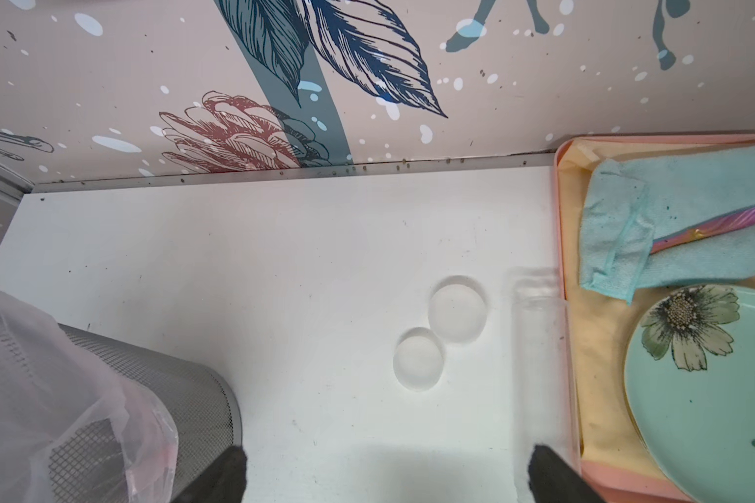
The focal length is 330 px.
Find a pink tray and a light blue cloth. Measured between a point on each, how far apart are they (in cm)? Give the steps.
Pink tray: pixel (562, 197), depth: about 40.6 cm
Light blue cloth: pixel (708, 197), depth: about 36.9 cm
Gap in the image plane: about 14.3 cm
Depth gap = 40.6 - 36.9 = 3.7 cm
Straight-line distance = sqrt(gap in the image plane^2 + depth gap^2) = sqrt(14.3^2 + 3.7^2) = 14.8 cm
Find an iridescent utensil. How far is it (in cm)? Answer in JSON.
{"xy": [728, 219], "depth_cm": 36.1}
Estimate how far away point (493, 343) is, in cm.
37.1
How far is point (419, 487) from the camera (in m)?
0.34
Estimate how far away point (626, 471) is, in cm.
30.5
